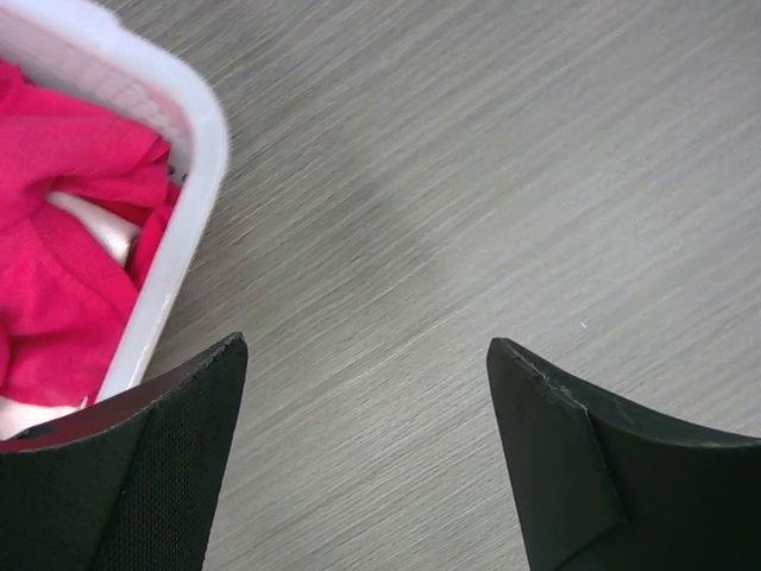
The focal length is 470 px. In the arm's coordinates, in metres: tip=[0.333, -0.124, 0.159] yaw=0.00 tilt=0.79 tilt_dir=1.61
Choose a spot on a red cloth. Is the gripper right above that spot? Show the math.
Red cloth: pixel (67, 296)
Going straight down, the gripper lands at: (383, 297)
Gap right in the image ≈ -0.155 m
Gap up in the image ≈ 0.007 m
Image right, in the arm's axes = (cos(yaw), sin(yaw)) = (cos(0.00), sin(0.00)) = (1.000, 0.000)
Image up, in the arm's axes = (-sin(yaw), cos(yaw)) = (0.000, 1.000)
Move = gap right · image right + gap up · image up = -0.155 · (1.000, 0.000) + 0.007 · (0.000, 1.000) = (-0.155, 0.007) m
Target = tip + move = (0.333, -0.124) + (-0.155, 0.007) = (0.178, -0.117) m
Distance to move = √((-0.155)² + 0.007²) = 0.155 m
Lined up (within 0.02 m)? 0.155 ≥ 0.02, so no
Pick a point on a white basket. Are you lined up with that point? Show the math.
White basket: pixel (69, 44)
Going straight down, the gripper lands at: (383, 297)
Gap right in the image ≈ -0.122 m
Gap up in the image ≈ 0.112 m
Image right, in the arm's axes = (cos(yaw), sin(yaw)) = (cos(0.00), sin(0.00)) = (1.000, 0.000)
Image up, in the arm's axes = (-sin(yaw), cos(yaw)) = (0.000, 1.000)
Move = gap right · image right + gap up · image up = -0.122 · (1.000, 0.000) + 0.112 · (0.000, 1.000) = (-0.122, 0.112) m
Target = tip + move = (0.333, -0.124) + (-0.122, 0.112) = (0.211, -0.012) m
Distance to move = √((-0.122)² + 0.112²) = 0.166 m
Lined up (within 0.02 m)? 0.166 ≥ 0.02, so no
